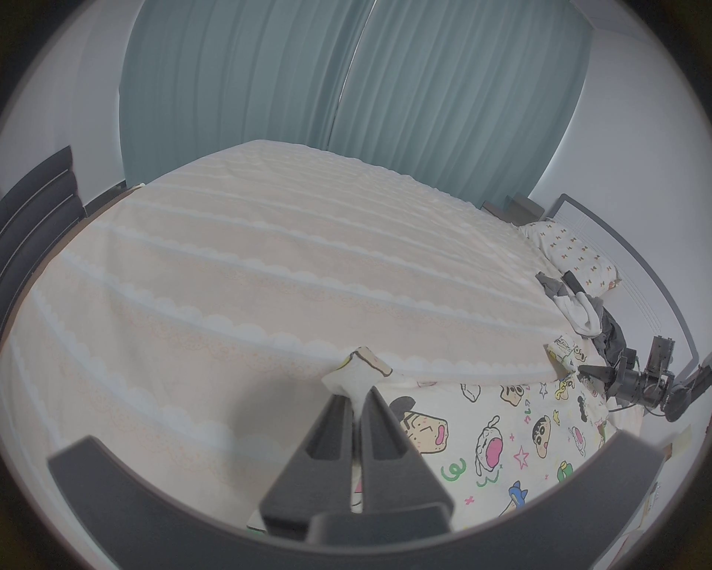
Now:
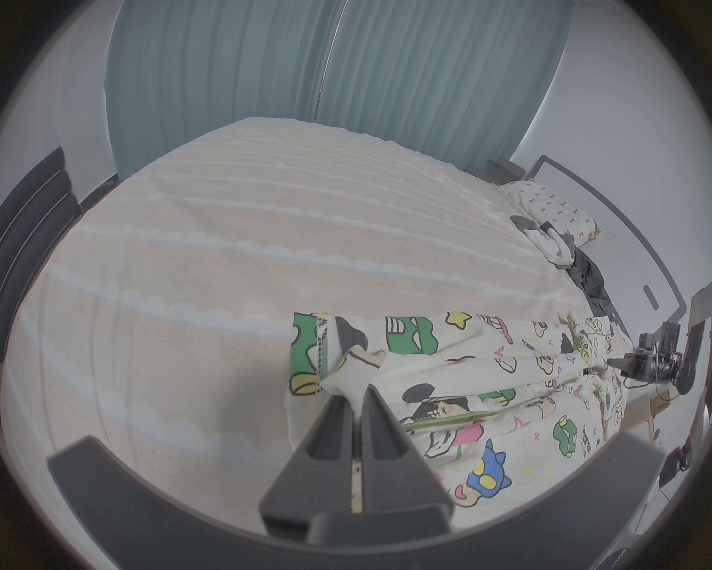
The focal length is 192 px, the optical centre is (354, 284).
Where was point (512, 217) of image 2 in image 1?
[538, 276]
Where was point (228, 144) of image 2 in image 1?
[213, 177]
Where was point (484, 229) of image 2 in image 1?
[516, 311]
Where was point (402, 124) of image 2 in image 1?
[420, 156]
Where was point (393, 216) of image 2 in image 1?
[408, 325]
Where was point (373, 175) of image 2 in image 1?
[385, 235]
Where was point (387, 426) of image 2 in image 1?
on the gripper
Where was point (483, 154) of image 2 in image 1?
[501, 191]
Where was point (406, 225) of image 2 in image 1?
[424, 344]
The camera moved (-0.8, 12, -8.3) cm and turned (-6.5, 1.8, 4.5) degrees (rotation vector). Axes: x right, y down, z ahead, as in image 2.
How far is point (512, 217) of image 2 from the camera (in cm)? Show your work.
In image 1: (538, 276)
Lens distortion: too large to triangulate
Estimated depth ≈ 54.5 cm
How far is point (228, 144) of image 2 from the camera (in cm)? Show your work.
In image 1: (213, 177)
Lens distortion: too large to triangulate
Estimated depth ≈ 36.6 cm
